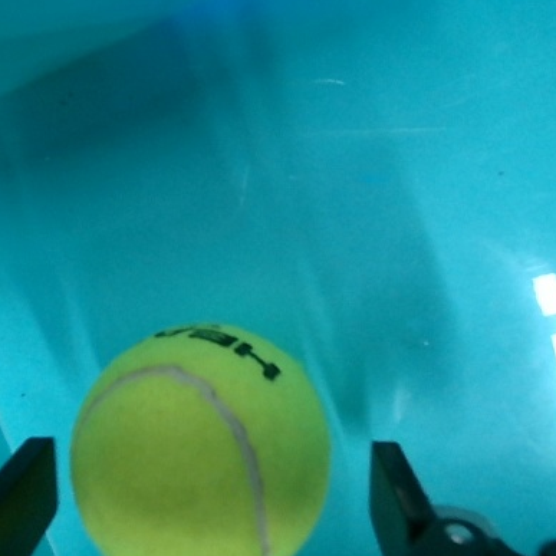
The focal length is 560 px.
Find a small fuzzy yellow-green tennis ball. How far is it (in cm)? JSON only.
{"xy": [201, 446], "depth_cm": 12.0}
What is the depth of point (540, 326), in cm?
15.2
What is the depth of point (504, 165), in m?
0.15
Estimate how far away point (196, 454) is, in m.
0.12
